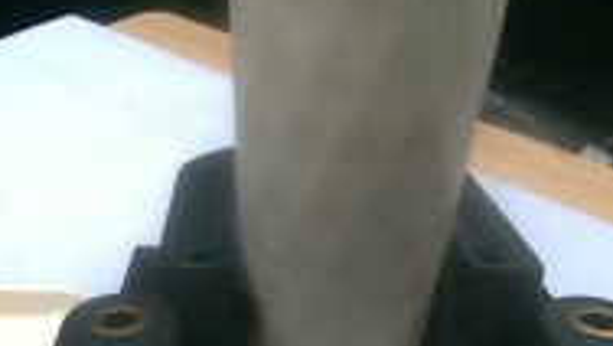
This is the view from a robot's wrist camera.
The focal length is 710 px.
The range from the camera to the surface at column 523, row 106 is 198 cm.
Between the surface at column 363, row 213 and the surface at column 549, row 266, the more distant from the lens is the surface at column 549, row 266.
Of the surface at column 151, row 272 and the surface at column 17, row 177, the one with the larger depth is the surface at column 17, row 177.
